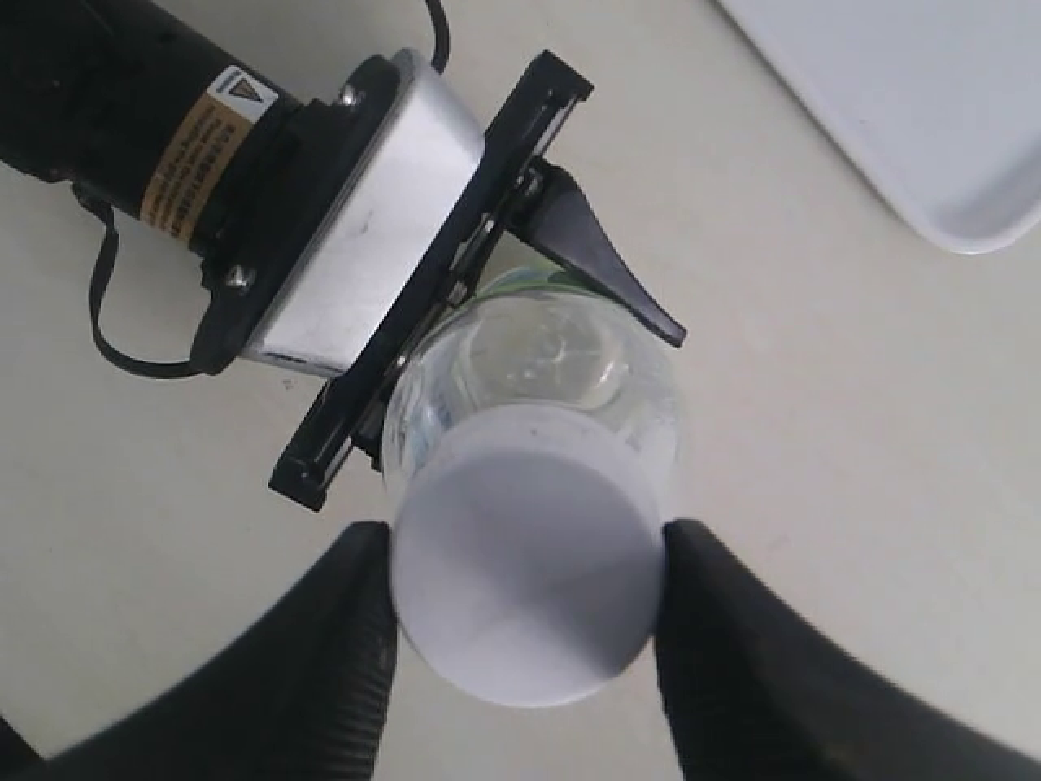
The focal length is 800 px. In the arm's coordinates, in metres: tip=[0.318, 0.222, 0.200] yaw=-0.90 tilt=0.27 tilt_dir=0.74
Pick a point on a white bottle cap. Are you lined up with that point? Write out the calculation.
White bottle cap: pixel (529, 562)
Where the gripper would land: (528, 583)
Gap right in the image ≈ -0.001 m
Gap up in the image ≈ 0.008 m
Image right, in the arm's axes = (cos(yaw), sin(yaw)) = (cos(-0.90), sin(-0.90)) = (0.622, -0.783)
Image up, in the arm's axes = (-sin(yaw), cos(yaw)) = (0.783, 0.622)
Move = gap right * image right + gap up * image up = -0.001 * (0.622, -0.783) + 0.008 * (0.783, 0.622) = (0.006, 0.006) m
New position = tip + move = (0.318, 0.222) + (0.006, 0.006) = (0.324, 0.228) m
Distance to move = sqrt(0.006^2 + 0.006^2) = 0.008 m
Lined up (within 0.02 m)? 0.008 < 0.02, so yes
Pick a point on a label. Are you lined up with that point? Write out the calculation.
Label: pixel (218, 122)
Where the gripper would land: (528, 583)
Gap right in the image ≈ -0.090 m
Gap up in the image ≈ 0.089 m
Image right, in the arm's axes = (cos(yaw), sin(yaw)) = (cos(-0.90), sin(-0.90)) = (0.622, -0.783)
Image up, in the arm's axes = (-sin(yaw), cos(yaw)) = (0.783, 0.622)
Move = gap right * image right + gap up * image up = -0.090 * (0.622, -0.783) + 0.089 * (0.783, 0.622) = (0.014, 0.126) m
New position = tip + move = (0.318, 0.222) + (0.014, 0.126) = (0.332, 0.348) m
Distance to move = sqrt(0.014^2 + 0.126^2) = 0.127 m
Lined up (within 0.02 m)? 0.127 >= 0.02, so no
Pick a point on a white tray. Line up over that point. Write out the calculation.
White tray: pixel (923, 88)
Where the gripper would land: (528, 583)
Gap right in the image ≈ 0.168 m
Gap up in the image ≈ 0.131 m
Image right, in the arm's axes = (cos(yaw), sin(yaw)) = (cos(-0.90), sin(-0.90)) = (0.622, -0.783)
Image up, in the arm's axes = (-sin(yaw), cos(yaw)) = (0.783, 0.622)
Move = gap right * image right + gap up * image up = 0.168 * (0.622, -0.783) + 0.131 * (0.783, 0.622) = (0.207, -0.050) m
New position = tip + move = (0.318, 0.222) + (0.207, -0.050) = (0.525, 0.172) m
Distance to move = sqrt(0.207^2 + (-0.050)^2) = 0.213 m
Lined up already (within 0.02 m)? 0.213 >= 0.02, so no
